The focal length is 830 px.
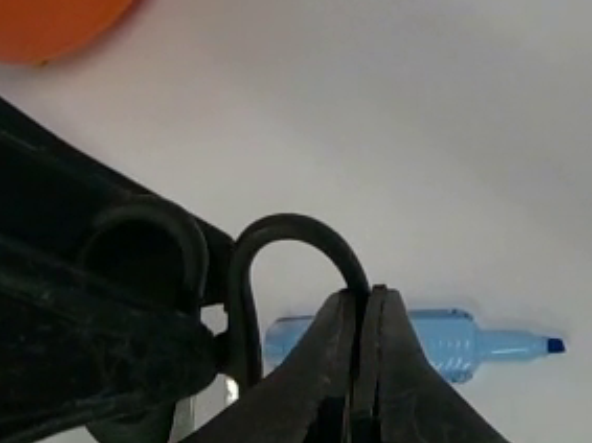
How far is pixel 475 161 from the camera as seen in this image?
31.1 centimetres

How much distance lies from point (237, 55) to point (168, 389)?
0.821 feet

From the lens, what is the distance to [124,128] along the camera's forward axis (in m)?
0.39

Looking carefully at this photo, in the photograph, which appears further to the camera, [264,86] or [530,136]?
[264,86]

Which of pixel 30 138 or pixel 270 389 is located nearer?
pixel 270 389

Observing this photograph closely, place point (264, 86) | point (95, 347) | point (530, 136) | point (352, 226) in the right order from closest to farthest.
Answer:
point (95, 347) < point (530, 136) < point (352, 226) < point (264, 86)

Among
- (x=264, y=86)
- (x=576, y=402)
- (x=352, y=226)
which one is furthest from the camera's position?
(x=264, y=86)

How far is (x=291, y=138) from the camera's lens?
0.35m

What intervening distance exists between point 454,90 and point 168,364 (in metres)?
0.21

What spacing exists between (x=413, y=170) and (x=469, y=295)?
0.06m

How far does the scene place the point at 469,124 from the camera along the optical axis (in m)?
0.32

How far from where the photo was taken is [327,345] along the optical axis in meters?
0.12

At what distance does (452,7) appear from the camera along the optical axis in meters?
0.33

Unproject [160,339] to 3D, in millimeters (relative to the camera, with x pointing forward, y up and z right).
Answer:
(137, -19, -22)

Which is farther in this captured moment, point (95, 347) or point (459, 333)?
point (459, 333)

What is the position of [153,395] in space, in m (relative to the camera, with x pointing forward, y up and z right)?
(0.143, -0.029, -0.023)

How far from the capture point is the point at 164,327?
138mm

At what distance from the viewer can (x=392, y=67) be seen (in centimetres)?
33.5

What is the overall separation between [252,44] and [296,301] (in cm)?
11.7

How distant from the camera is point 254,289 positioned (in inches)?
13.52

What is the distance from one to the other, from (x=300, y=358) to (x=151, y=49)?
0.31m

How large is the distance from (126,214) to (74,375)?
3.1 centimetres

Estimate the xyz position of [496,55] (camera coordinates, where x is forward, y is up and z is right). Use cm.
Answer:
(31.5, 6.5, 7.8)
